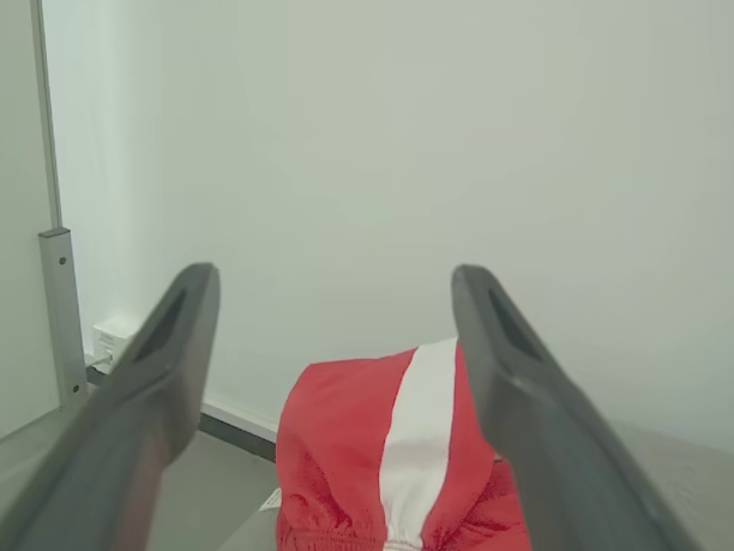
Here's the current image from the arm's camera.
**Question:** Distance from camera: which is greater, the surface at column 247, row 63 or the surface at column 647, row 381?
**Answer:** surface at column 247, row 63

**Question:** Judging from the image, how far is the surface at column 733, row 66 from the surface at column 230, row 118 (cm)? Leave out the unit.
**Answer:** 60.0

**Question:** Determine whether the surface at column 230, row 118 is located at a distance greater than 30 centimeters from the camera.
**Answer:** Yep.

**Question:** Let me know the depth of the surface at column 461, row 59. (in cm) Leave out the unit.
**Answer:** 67.2

